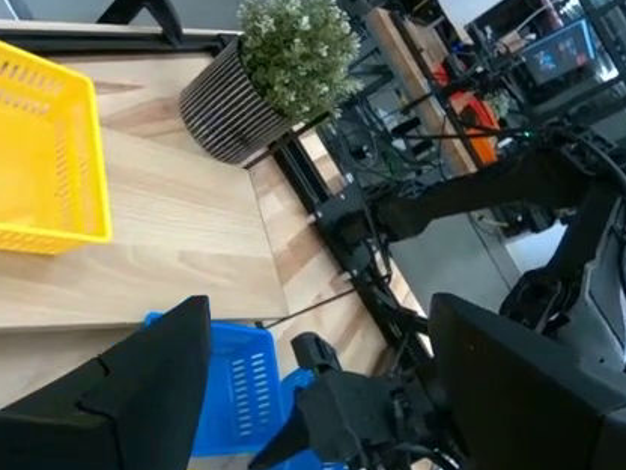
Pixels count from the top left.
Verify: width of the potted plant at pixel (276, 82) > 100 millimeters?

Yep

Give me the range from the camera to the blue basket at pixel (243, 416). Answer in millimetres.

490

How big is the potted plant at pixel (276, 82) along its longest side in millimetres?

234

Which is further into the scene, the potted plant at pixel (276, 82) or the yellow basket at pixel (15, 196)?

potted plant

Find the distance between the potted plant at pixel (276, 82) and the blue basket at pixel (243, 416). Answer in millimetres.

366

